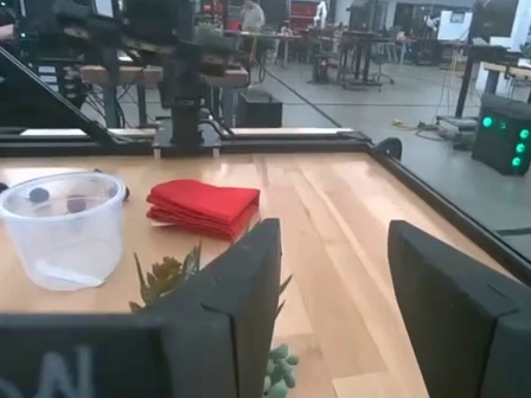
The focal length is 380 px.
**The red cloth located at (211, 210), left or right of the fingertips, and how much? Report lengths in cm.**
It's 11.8 centimeters to the left.

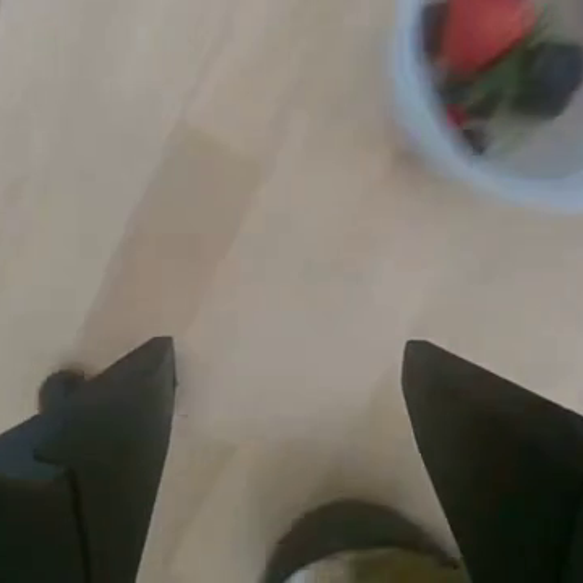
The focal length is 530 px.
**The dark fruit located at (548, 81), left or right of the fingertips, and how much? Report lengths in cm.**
It's 11.1 centimeters to the right.

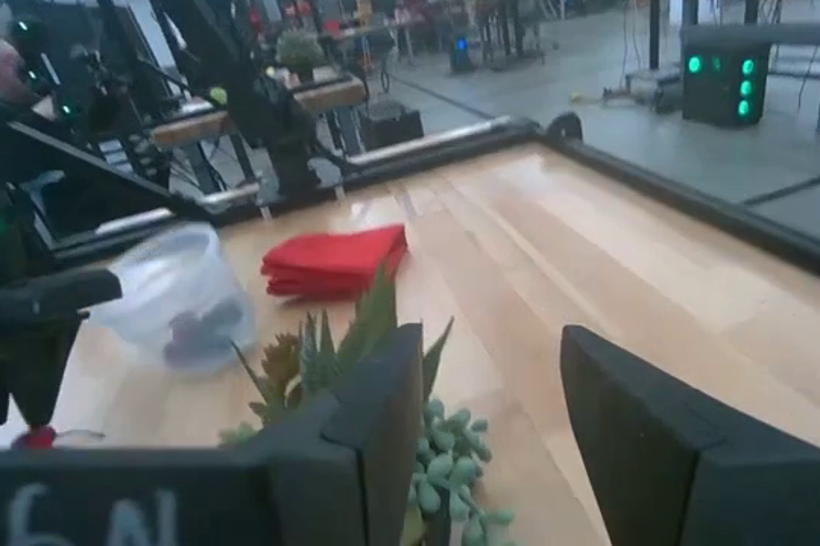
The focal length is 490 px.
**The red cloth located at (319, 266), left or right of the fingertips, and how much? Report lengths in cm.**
It's 13.6 centimeters to the left.

